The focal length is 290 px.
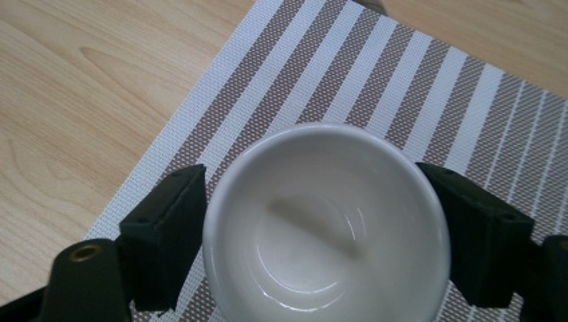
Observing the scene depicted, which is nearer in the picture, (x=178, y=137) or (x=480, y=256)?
(x=480, y=256)

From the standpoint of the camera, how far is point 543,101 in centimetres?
16.5

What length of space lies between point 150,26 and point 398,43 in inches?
5.84

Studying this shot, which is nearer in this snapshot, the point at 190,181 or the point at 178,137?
the point at 190,181

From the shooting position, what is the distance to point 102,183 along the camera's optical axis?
0.479 feet

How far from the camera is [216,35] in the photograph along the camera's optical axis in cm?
17.2

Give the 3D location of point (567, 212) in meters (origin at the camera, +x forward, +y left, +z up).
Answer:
(0.148, -0.146, -0.026)

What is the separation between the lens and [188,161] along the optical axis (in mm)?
150

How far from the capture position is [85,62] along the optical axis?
165mm

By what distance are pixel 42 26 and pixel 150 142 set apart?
0.102 m

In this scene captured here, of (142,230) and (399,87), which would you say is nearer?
(142,230)

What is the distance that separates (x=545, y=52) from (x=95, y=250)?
0.244 meters

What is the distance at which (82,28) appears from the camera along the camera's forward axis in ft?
0.560

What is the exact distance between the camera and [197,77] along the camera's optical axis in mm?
164

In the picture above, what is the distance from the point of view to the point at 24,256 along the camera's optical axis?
0.136 metres

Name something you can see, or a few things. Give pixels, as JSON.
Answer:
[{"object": "white cup", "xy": [324, 224]}]

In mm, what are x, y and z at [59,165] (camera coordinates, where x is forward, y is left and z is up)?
(148, 115, -2)

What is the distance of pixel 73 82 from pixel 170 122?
2.43 inches
